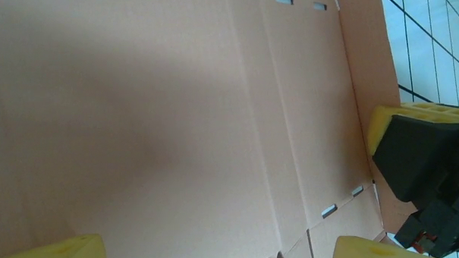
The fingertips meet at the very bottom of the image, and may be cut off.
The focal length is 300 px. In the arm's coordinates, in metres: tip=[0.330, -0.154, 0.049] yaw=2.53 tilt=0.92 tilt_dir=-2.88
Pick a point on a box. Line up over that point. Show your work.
Box: at (169, 106)
Spot straight below the gripper: (160, 238)
Offset right in the picture ≈ 0.002 m
Offset up in the picture ≈ 0.055 m
Picture right, in the arm's axes = (cos(yaw), sin(yaw)) = (cos(2.53), sin(2.53)) = (-0.819, 0.574)
Picture up, in the arm's axes = (-sin(yaw), cos(yaw)) = (-0.574, -0.819)
Move = offset right · picture right + offset up · picture up = 0.002 · (-0.819, 0.574) + 0.055 · (-0.574, -0.819) = (-0.033, -0.044) m
Goal = tip + move = (0.330, -0.154) + (-0.033, -0.044) = (0.297, -0.198) m
Distance to move = √((-0.033)² + (-0.044)²) = 0.055 m
Lined up before moving (within 0.02 m)? 0.055 ≥ 0.02, so no
